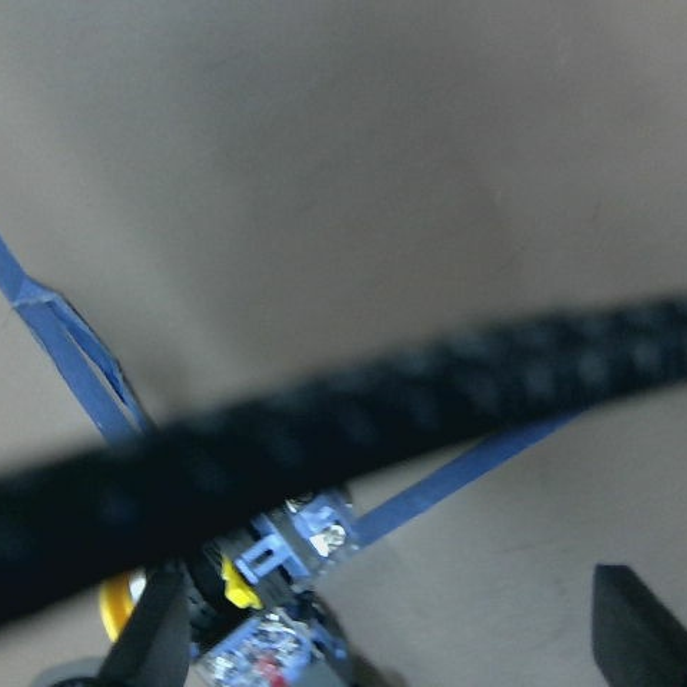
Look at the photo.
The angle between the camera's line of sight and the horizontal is 83°.
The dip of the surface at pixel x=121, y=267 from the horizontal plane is 0°.
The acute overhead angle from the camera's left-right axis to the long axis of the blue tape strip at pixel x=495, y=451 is 33°.
